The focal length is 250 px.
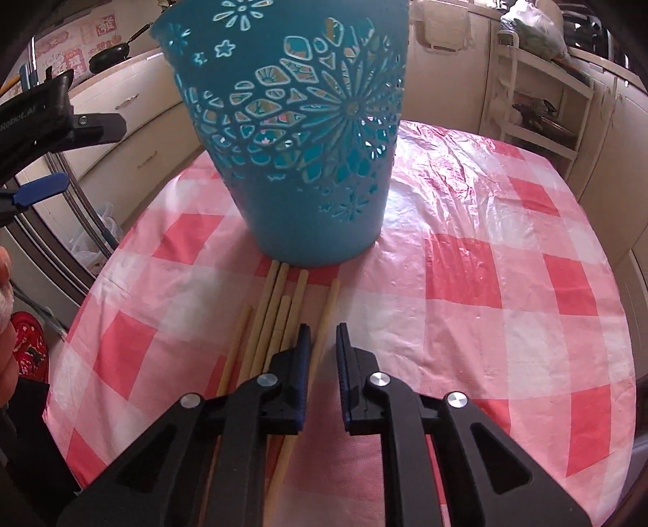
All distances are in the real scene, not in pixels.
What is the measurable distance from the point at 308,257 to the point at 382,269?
4.7 cm

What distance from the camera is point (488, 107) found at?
0.65 m

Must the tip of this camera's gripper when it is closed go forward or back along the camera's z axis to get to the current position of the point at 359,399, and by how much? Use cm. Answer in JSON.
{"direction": "back", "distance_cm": 5.5}

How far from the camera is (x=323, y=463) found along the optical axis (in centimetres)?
9.0

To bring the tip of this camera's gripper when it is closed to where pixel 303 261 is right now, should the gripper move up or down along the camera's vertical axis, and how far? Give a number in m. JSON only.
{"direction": "up", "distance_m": 0.043}

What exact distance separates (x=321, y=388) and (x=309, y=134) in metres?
0.11

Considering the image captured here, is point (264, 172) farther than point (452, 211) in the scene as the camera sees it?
No

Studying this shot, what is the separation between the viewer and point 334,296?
146 millimetres

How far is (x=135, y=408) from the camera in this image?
10.5 cm

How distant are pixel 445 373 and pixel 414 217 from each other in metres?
0.12

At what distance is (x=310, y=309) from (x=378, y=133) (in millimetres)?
100

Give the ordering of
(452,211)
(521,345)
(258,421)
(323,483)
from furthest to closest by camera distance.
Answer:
(452,211)
(521,345)
(323,483)
(258,421)

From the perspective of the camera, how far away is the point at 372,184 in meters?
0.12

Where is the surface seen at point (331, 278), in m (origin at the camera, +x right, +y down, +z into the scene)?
(0.004, 0.004, 0.154)

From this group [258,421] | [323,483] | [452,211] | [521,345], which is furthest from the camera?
[452,211]

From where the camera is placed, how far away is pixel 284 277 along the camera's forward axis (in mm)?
156

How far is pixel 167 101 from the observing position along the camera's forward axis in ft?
2.82

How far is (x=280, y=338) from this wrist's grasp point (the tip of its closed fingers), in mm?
25

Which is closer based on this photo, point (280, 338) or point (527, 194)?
point (280, 338)

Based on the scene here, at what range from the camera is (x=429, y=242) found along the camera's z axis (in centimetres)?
16.4

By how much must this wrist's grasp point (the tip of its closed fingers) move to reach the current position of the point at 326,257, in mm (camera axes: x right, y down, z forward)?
(0, -45, 23)

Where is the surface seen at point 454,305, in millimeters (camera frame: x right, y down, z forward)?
(78, 20, 133)

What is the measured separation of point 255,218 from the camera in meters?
0.13

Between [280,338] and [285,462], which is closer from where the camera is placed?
[285,462]

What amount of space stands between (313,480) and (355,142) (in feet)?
0.49

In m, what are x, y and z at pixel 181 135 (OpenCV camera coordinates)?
(-0.797, -0.763, 1.075)

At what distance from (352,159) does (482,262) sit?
0.12 m
